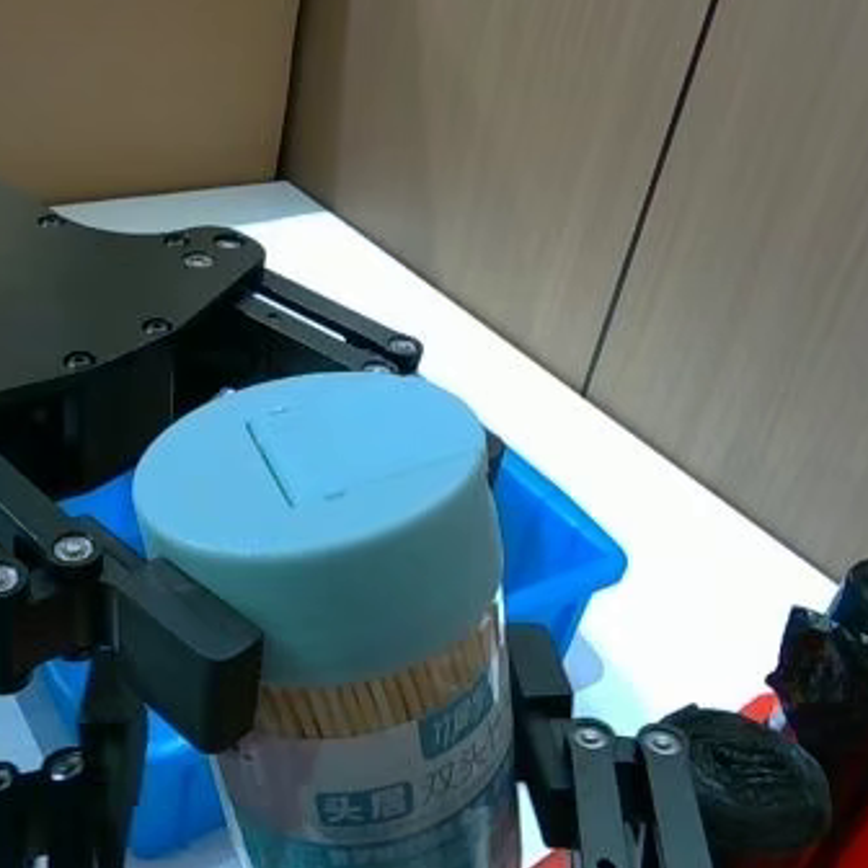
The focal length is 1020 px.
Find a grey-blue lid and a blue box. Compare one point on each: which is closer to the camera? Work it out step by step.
Grey-blue lid: at (321, 499), depth ≈ 12.6 cm
Blue box: at (556, 551), depth ≈ 46.7 cm
Compare the depths: 12.6 < 46.7
Closer: grey-blue lid
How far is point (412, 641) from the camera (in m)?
0.14
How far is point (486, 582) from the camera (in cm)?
14.6
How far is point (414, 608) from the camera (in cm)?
13.8
